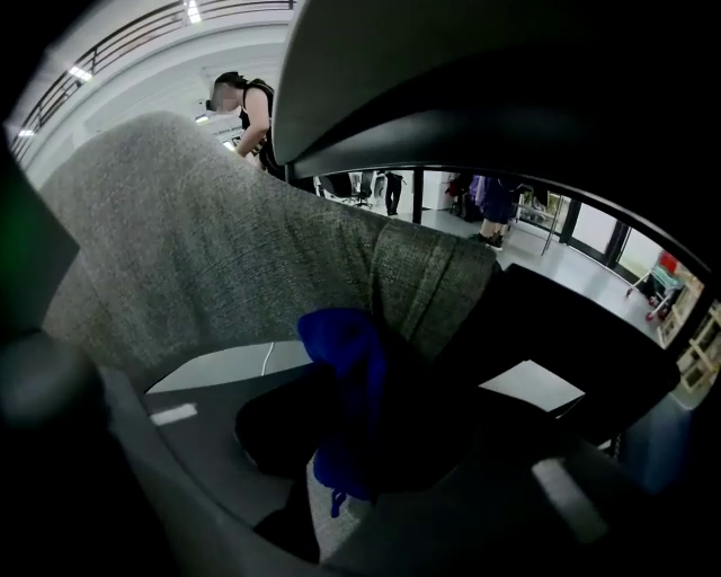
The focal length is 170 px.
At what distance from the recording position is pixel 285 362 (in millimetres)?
674

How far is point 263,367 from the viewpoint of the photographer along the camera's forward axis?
2.121 ft

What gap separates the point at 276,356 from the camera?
0.699 meters
